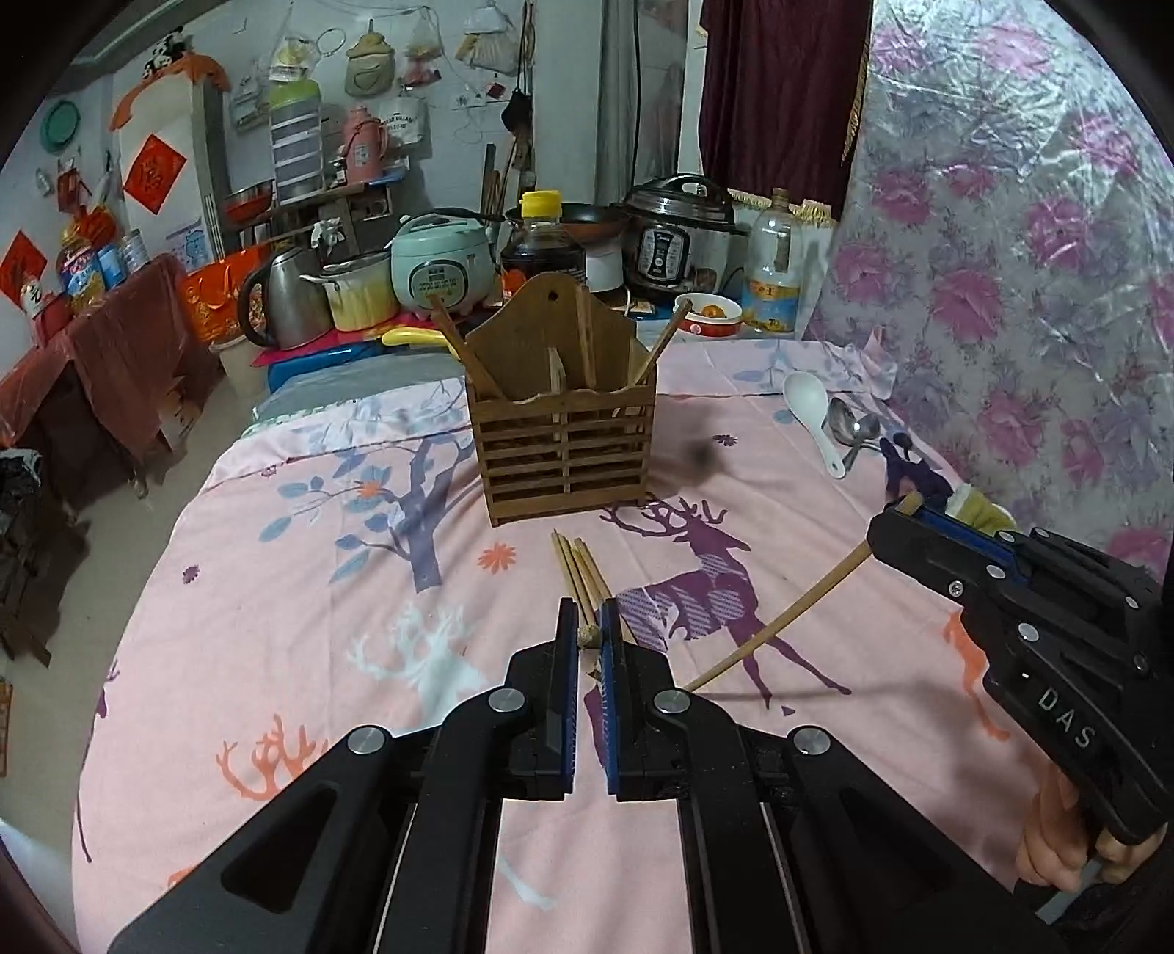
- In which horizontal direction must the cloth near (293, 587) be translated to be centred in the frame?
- right
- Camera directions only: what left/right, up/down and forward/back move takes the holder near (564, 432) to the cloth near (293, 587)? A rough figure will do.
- 232 millimetres left; 127 millimetres down; 30 millimetres back
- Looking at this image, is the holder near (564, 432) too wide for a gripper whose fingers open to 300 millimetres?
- no
